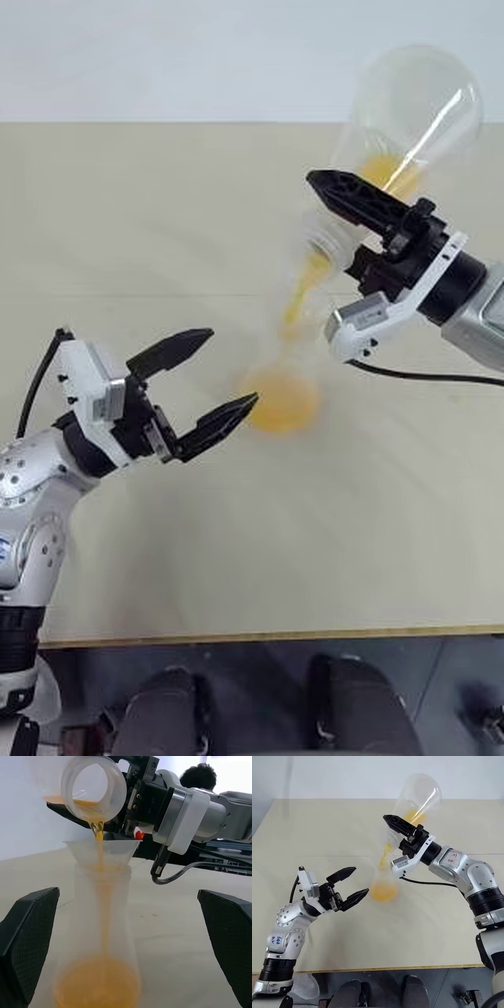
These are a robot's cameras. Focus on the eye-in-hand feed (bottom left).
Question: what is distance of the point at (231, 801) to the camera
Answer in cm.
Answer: 23.0

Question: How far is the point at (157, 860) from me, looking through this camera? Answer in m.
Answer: 0.213

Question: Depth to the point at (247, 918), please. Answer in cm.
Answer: 7.0

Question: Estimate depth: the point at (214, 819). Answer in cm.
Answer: 22.3

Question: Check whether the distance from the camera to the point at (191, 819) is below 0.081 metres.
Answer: no

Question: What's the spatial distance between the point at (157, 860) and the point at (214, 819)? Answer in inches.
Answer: 3.0

